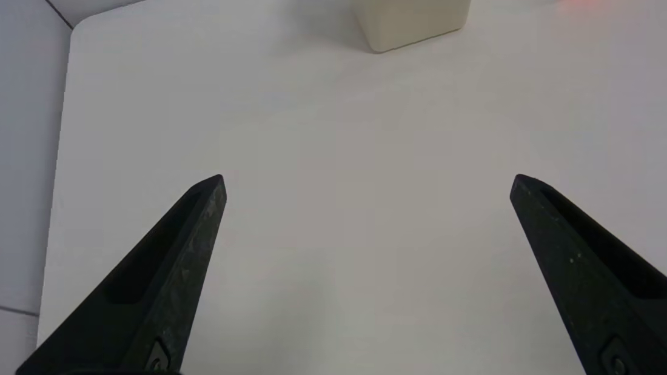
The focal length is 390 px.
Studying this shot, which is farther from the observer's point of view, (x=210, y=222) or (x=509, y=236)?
(x=509, y=236)

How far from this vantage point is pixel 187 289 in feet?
0.302

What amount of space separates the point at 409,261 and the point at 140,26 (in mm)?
451

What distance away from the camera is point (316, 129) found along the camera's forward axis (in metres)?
0.388

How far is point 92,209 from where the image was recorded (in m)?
0.380

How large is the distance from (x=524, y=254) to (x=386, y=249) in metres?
0.108

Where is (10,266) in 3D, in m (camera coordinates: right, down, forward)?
(-0.276, 0.068, 0.330)

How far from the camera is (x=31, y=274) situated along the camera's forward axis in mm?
349

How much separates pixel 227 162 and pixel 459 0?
10.97 inches

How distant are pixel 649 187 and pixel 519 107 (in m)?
0.124

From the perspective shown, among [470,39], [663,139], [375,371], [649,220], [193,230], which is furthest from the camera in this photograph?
[470,39]

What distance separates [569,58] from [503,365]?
0.993 ft

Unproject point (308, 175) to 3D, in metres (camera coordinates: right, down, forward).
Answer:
(-0.023, -0.011, 0.364)

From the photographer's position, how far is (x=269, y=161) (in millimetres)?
377

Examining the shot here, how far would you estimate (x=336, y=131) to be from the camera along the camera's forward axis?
1.259 feet

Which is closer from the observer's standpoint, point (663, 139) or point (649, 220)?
point (649, 220)

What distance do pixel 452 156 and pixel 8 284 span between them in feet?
1.296

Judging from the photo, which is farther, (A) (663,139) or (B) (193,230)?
(A) (663,139)

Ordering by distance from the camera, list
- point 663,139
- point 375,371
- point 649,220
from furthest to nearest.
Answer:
point 663,139 → point 649,220 → point 375,371

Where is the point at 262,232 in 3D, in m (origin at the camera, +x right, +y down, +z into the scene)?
(-0.062, 0.040, 0.344)

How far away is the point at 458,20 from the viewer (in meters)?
0.410

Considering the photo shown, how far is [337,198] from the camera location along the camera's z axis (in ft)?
1.145

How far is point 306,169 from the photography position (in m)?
0.368
